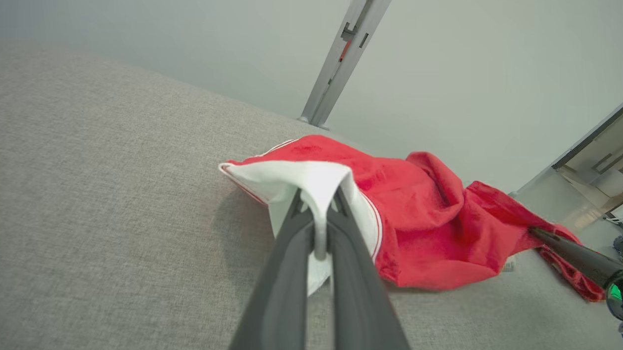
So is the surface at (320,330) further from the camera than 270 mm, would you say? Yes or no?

no

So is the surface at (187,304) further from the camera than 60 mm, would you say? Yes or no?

yes

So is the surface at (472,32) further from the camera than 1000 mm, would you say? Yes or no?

no

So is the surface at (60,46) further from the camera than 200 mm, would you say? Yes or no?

yes

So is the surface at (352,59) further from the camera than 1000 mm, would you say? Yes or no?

no

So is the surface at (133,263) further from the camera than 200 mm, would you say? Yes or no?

no

